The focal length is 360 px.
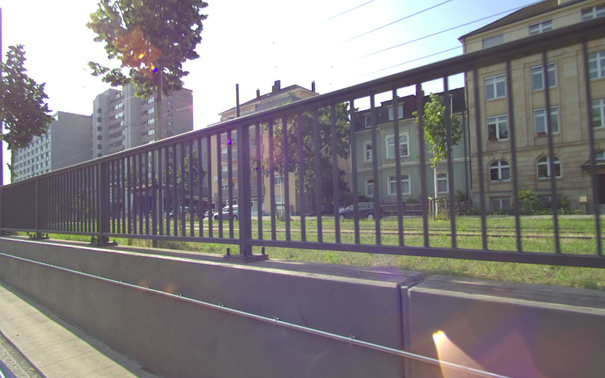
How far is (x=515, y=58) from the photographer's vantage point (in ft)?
5.11

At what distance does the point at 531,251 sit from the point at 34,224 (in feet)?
23.9

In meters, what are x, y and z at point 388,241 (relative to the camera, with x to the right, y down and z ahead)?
(1.63, 0.97, 6.91)

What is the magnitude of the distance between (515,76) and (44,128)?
1548 centimetres

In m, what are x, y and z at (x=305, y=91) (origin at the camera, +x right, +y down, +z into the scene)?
(0.01, -0.55, 2.09)

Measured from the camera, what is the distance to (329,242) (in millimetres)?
7019

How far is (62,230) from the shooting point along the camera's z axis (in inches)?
187

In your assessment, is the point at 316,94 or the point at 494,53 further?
the point at 316,94

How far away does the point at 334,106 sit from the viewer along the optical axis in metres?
2.20

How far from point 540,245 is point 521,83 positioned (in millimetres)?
4808

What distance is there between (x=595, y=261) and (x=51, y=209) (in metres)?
6.70

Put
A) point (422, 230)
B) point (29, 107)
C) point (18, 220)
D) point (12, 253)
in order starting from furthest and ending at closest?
1. point (29, 107)
2. point (422, 230)
3. point (18, 220)
4. point (12, 253)

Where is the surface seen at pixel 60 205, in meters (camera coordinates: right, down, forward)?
(-3.45, 0.23, 4.91)

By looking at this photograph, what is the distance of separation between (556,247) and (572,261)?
5.32 ft

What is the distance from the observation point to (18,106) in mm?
12678

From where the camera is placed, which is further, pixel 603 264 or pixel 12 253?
pixel 12 253

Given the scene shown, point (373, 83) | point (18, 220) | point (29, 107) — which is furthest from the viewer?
point (29, 107)

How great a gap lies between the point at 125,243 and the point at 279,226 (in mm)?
7670

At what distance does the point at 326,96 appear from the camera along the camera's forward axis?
2058 mm

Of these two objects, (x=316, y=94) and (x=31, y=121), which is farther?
(x=31, y=121)

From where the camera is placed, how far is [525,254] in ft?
14.3

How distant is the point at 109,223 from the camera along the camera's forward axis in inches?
155

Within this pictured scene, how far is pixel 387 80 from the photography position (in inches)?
73.5
